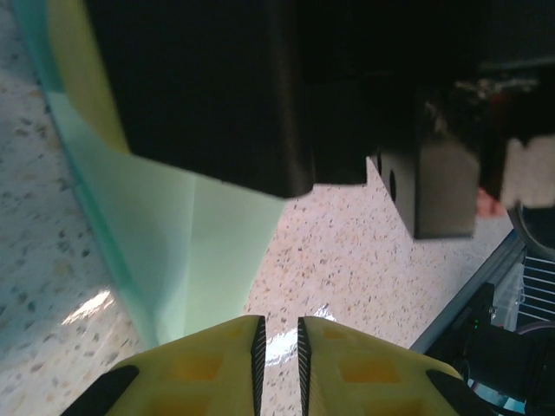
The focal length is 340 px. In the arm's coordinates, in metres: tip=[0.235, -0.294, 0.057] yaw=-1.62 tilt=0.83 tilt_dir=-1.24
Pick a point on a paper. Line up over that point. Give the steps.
Paper: pixel (200, 251)
Spot straight below the gripper: (189, 280)
Error right in the image ≈ 0.005 m
Error up in the image ≈ 0.010 m
Image right, in the arm's axes = (cos(yaw), sin(yaw)) = (cos(-1.62), sin(-1.62)) = (-0.049, -0.999)
Image up, in the arm's axes = (-sin(yaw), cos(yaw)) = (0.999, -0.049)
Move = error right * image right + error up * image up = 0.005 * (-0.049, -0.999) + 0.010 * (0.999, -0.049) = (0.010, -0.005) m
Target = tip + move = (0.235, -0.294) + (0.010, -0.005) = (0.245, -0.299) m
Distance to move = sqrt(0.010^2 + (-0.005)^2) = 0.011 m
Lined up already (within 0.02 m)? 0.011 < 0.02, so yes
